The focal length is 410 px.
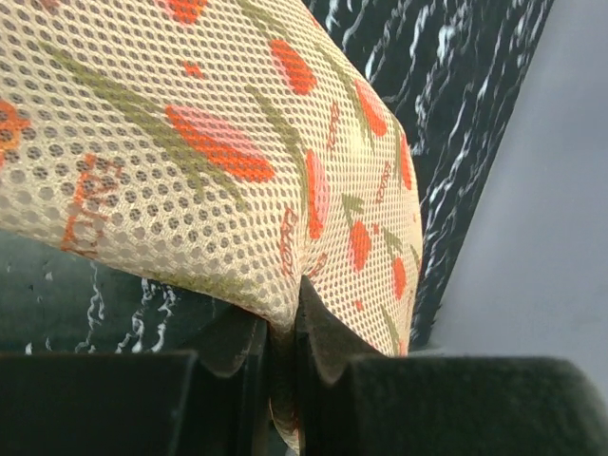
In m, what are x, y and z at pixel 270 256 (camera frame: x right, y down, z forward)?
(-0.008, 0.007, 0.101)

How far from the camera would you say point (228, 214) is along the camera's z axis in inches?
3.71

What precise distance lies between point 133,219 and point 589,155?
72.0cm

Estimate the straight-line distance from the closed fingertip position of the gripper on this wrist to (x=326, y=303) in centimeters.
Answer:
1.9

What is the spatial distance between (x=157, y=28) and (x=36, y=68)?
0.04 m

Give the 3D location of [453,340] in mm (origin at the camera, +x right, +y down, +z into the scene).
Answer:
(264, 199, 730)

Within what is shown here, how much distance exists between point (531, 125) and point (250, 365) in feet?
2.46

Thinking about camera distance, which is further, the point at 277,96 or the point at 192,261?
the point at 277,96

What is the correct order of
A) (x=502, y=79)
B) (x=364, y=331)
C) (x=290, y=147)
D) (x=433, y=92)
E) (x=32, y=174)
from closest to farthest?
(x=32, y=174)
(x=290, y=147)
(x=364, y=331)
(x=433, y=92)
(x=502, y=79)

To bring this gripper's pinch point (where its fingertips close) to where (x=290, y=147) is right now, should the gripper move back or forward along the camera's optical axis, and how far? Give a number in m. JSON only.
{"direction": "back", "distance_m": 0.028}

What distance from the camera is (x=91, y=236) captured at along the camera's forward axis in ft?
0.26

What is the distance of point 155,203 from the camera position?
0.09m

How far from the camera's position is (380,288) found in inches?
7.36

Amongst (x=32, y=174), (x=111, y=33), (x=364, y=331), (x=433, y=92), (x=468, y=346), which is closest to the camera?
(x=32, y=174)

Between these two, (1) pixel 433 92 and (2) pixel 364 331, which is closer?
(2) pixel 364 331

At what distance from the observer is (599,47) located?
0.64m

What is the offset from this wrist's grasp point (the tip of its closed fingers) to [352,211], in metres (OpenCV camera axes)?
(0.027, -0.026, 0.015)

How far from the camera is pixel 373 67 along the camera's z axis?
1.387 feet

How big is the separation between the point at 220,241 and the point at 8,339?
26.6cm

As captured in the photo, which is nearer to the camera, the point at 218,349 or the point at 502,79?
the point at 218,349

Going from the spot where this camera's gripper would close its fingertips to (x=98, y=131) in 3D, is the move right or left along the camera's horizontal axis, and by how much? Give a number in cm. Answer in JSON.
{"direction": "left", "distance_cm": 3.4}

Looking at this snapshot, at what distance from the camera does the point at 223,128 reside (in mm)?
105

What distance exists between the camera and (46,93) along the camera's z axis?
7.7 cm

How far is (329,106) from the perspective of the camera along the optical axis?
148 mm

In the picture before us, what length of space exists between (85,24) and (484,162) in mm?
649

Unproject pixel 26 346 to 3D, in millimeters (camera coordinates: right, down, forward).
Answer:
(-195, 83, 278)
